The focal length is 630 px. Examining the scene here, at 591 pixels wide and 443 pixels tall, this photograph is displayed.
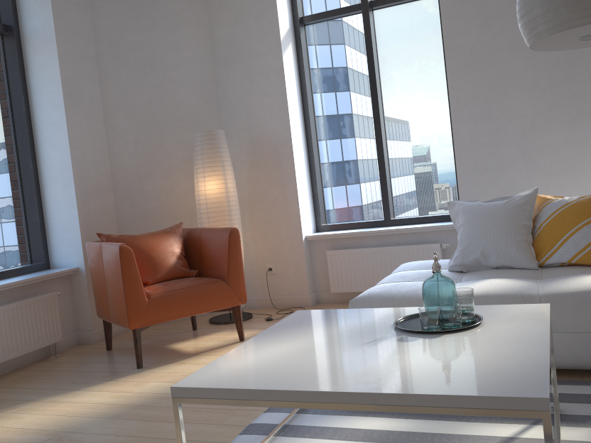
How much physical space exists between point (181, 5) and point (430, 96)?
225 centimetres

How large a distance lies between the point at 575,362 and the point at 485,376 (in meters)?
1.38

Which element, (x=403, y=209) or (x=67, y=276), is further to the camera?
(x=403, y=209)

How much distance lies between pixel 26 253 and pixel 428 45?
3642mm

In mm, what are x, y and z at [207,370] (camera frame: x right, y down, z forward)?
(-293, 499, 2096)

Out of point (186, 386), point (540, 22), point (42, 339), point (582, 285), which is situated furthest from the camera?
point (42, 339)

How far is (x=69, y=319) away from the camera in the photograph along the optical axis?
4.77 meters

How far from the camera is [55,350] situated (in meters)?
4.53

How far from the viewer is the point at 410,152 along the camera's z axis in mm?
5382

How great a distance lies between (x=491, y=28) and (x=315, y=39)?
1599 mm

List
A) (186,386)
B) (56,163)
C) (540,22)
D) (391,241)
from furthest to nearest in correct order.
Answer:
(391,241), (56,163), (540,22), (186,386)

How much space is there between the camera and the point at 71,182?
4732 mm

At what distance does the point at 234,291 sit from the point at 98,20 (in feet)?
8.40

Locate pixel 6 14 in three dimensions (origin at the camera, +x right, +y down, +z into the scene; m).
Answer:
(-2.22, -1.59, 4.75)

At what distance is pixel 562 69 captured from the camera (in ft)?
14.7

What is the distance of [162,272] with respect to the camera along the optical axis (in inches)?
168

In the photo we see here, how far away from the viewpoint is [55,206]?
4.81 meters

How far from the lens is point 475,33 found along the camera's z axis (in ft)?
15.3

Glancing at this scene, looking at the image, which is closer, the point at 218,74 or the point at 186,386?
the point at 186,386

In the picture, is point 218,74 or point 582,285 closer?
point 582,285

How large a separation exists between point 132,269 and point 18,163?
1.67 metres

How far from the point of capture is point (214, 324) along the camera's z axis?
16.5 ft

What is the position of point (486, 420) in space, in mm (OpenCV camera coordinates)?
(760, 792, 2539)
